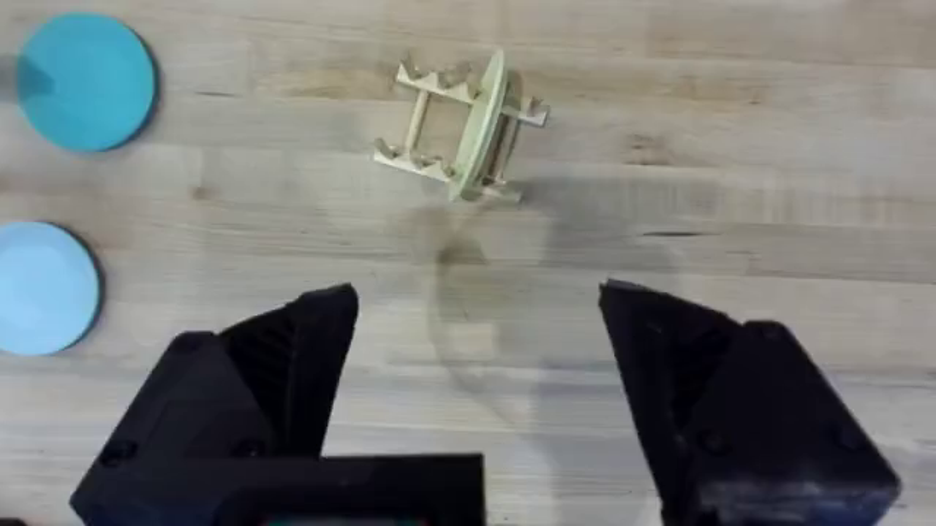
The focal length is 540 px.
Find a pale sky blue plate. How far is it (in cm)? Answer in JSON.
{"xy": [50, 279], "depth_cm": 45.6}
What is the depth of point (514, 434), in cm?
46.7
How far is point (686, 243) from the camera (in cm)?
45.9
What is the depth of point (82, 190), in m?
0.458
